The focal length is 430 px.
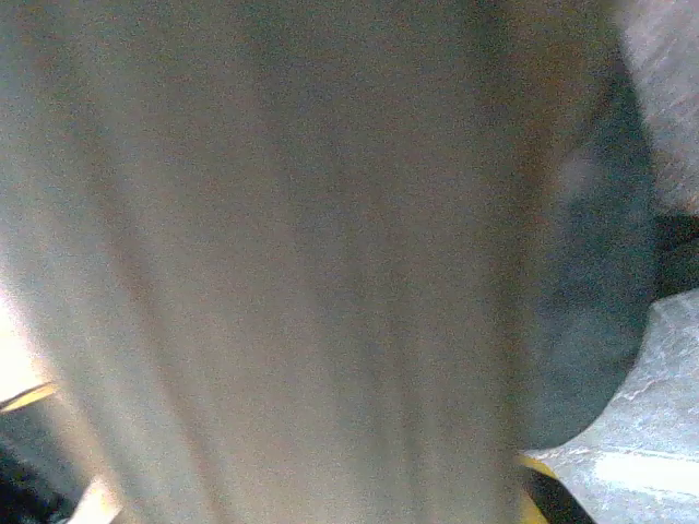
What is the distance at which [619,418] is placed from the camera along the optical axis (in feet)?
0.940

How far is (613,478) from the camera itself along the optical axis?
29.3 cm

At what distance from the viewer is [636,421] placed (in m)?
0.279

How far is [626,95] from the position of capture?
0.917 ft

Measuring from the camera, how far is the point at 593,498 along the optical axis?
30.6 cm

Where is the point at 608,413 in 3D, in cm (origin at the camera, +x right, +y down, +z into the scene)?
(17.6, 10.7, 29.2)

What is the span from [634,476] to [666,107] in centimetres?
23.8

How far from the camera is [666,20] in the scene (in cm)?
25.1

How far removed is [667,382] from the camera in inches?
10.35

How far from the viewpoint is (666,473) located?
268 mm

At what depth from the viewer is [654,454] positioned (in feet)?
0.891

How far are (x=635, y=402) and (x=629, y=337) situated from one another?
0.042m

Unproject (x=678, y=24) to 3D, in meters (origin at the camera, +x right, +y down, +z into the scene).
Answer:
(0.189, -0.136, 0.246)

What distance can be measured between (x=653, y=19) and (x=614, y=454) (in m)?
0.282

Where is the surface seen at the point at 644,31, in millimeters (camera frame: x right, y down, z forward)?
(179, -140, 260)

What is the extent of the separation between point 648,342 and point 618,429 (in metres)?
0.066

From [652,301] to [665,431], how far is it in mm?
82
